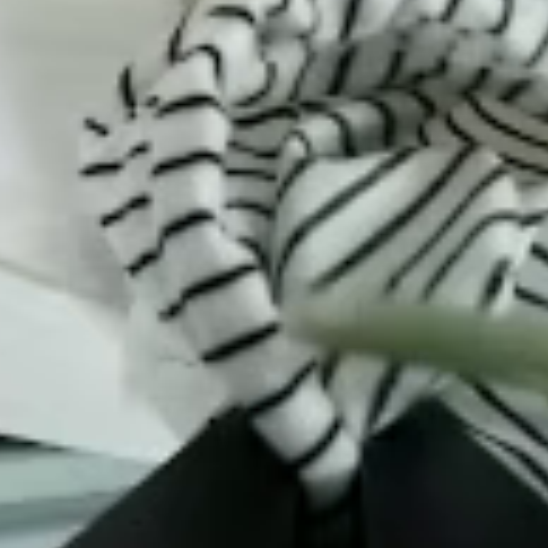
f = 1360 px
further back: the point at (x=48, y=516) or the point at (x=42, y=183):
The point at (x=48, y=516)
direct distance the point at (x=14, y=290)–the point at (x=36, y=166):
3cm
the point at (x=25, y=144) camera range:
24cm
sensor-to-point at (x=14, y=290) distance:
26cm
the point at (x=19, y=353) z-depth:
27cm
